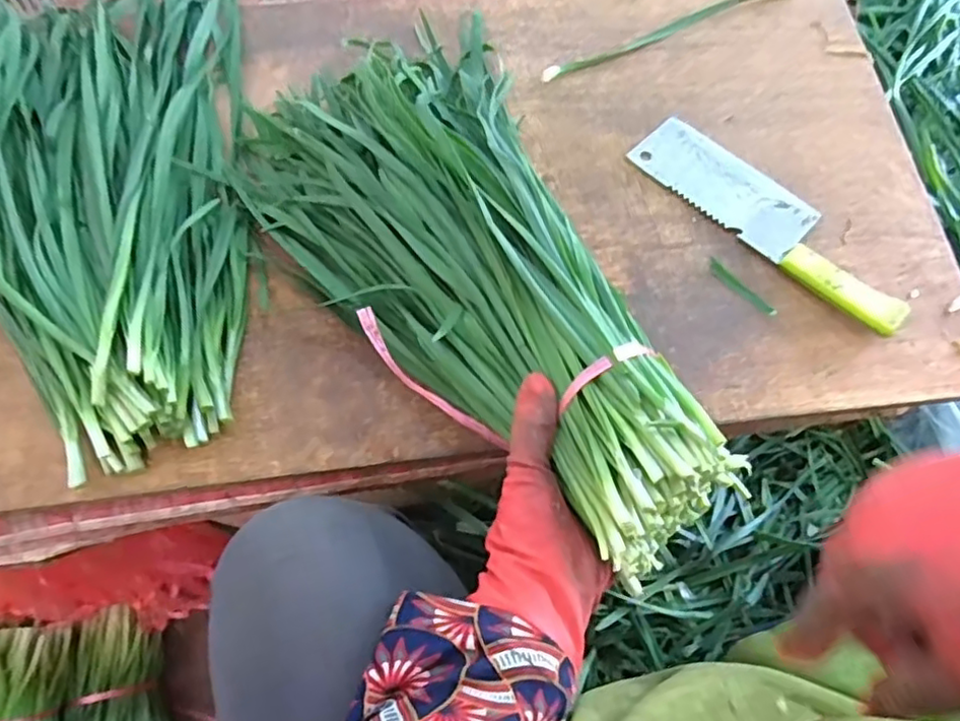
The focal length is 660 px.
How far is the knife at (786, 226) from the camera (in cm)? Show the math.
Opposite edges: (647, 135), (907, 317)
True size across the line of sight ~ 25.5 cm
Size in the image = sqrt((907 - 647)**2 + (317 - 135)**2) = 317 px
Depth = focal length * true size / size in the image = 660 * 25.5 / 317 = 53.1 cm
